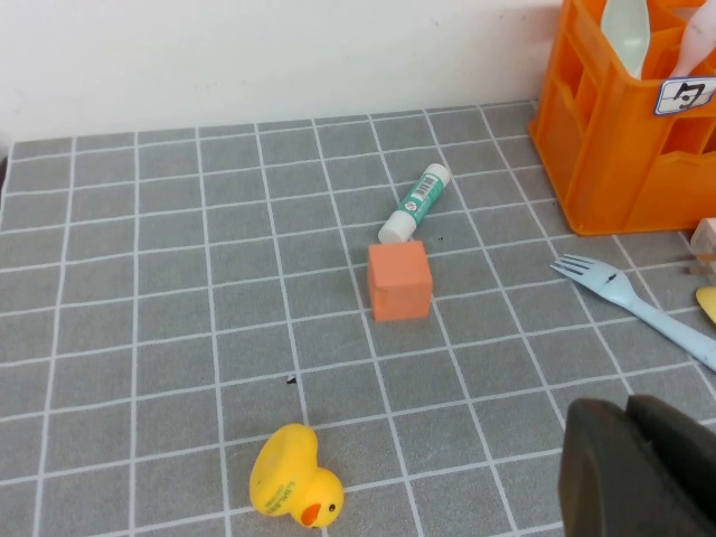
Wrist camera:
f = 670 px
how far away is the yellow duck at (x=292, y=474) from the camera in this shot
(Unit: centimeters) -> 33.7 cm
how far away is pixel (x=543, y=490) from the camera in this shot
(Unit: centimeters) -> 37.5 cm
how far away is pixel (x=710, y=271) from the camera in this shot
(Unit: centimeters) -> 47.4 cm
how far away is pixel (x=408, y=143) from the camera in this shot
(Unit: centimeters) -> 57.7 cm
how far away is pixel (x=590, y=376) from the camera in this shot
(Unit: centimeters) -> 42.3 cm
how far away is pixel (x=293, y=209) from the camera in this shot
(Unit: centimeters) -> 52.2 cm
